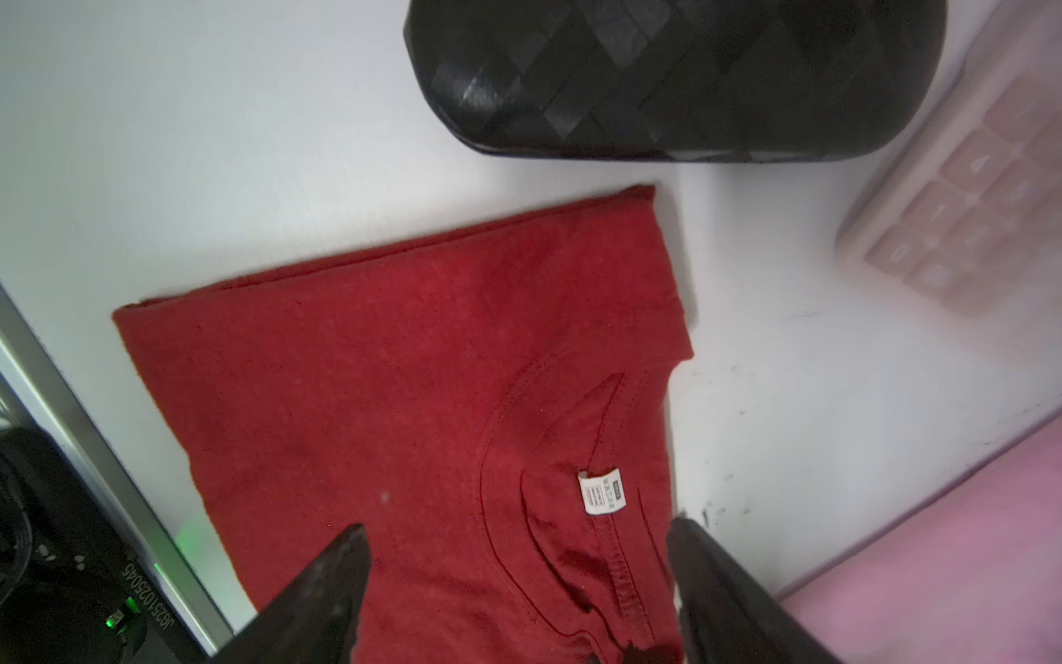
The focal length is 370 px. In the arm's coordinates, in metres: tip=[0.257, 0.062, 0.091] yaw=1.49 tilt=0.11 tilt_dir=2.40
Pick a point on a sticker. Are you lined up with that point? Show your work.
Sticker: at (603, 489)
Going straight down, the gripper lands at: (514, 389)
Offset right in the picture ≈ 0.044 m
Offset up in the picture ≈ -0.055 m
Picture right, in the arm's axes = (cos(yaw), sin(yaw)) = (cos(1.49), sin(1.49)) = (0.081, 0.997)
Picture up, in the arm's axes = (-sin(yaw), cos(yaw)) = (-0.997, 0.081)
Move = offset right * picture right + offset up * picture up = 0.044 * (0.081, 0.997) + (-0.055) * (-0.997, 0.081) = (0.058, 0.039) m
Goal = tip + move = (0.257, 0.062) + (0.058, 0.039) = (0.315, 0.101) m
Length of the move = sqrt(0.058^2 + 0.039^2) = 0.070 m
Lined up (within 0.02 m)? 0.070 >= 0.02, so no
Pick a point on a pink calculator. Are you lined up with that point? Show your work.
Pink calculator: at (953, 240)
Going straight down, the gripper lands at: (514, 389)
Offset right in the picture ≈ 0.174 m
Offset up in the picture ≈ 0.057 m
Picture right, in the arm's axes = (cos(yaw), sin(yaw)) = (cos(1.49), sin(1.49)) = (0.081, 0.997)
Picture up, in the arm's axes = (-sin(yaw), cos(yaw)) = (-0.997, 0.081)
Move = offset right * picture right + offset up * picture up = 0.174 * (0.081, 0.997) + 0.057 * (-0.997, 0.081) = (-0.043, 0.178) m
Goal = tip + move = (0.257, 0.062) + (-0.043, 0.178) = (0.214, 0.240) m
Length of the move = sqrt((-0.043)^2 + 0.178^2) = 0.183 m
Lined up (within 0.02 m)? 0.183 >= 0.02, so no
